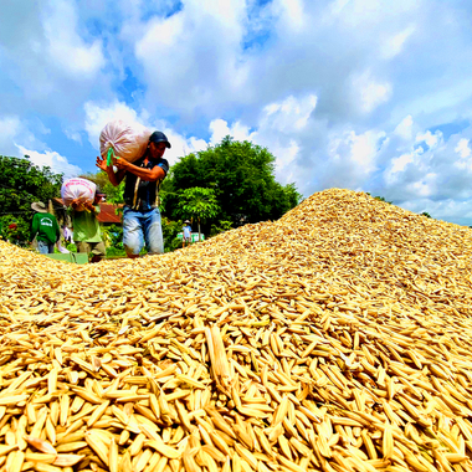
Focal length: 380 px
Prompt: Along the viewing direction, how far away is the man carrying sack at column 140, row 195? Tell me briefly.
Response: Roughly 4.14 metres from the viewpoint.

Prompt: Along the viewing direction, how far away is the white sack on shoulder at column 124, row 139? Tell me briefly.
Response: Roughly 3.88 metres from the viewpoint.

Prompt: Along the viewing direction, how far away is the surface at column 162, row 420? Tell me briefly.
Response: Roughly 2.04 metres from the viewpoint.

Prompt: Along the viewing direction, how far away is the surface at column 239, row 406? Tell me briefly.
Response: Roughly 2.10 metres from the viewpoint.

